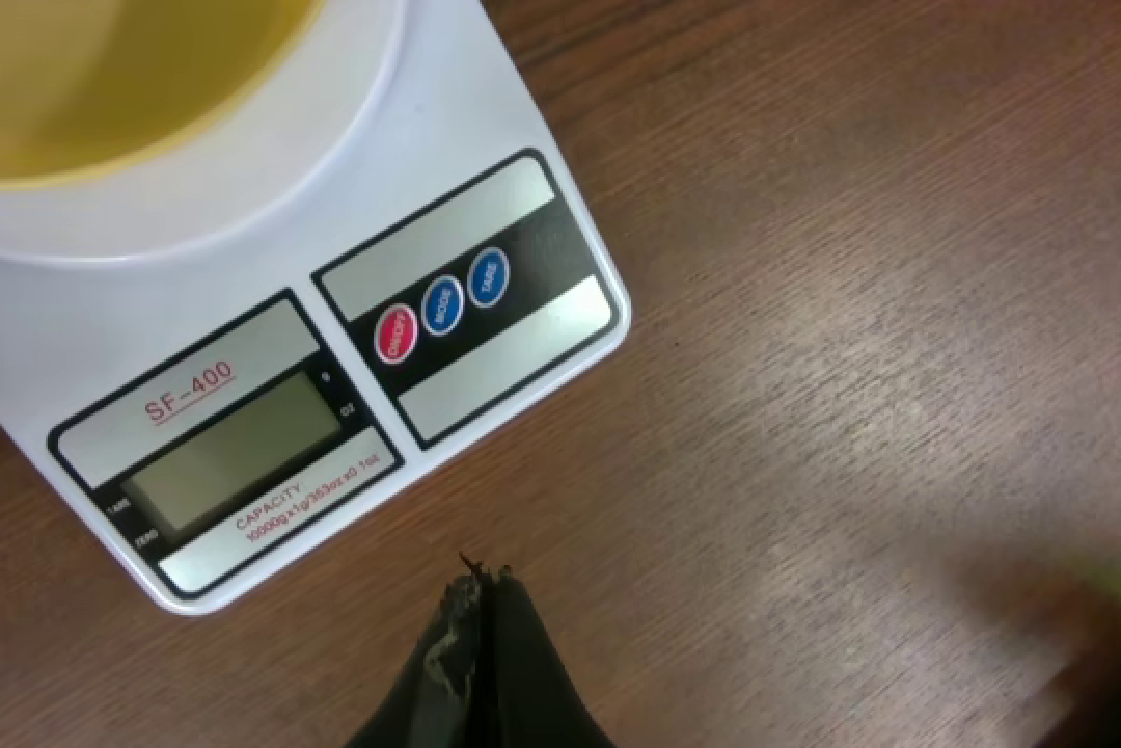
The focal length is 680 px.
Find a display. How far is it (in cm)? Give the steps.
Location: (245, 445)
Edge pixels: (147, 510), (321, 397)
Size in pixels = √((321 − 147)² + (510 − 397)²) = 207 px
Real size ≈ 5.1 cm
Depth = focal length × real size / size in pixels = 680 × 5.1 / 207 = 16.8 cm
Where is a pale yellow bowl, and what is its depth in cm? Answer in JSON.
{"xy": [3, 94], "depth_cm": 13.3}
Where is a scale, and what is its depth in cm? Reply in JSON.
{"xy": [241, 323], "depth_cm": 16.6}
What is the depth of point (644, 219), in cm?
21.0
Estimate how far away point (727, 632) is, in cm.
23.1
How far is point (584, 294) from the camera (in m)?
0.19
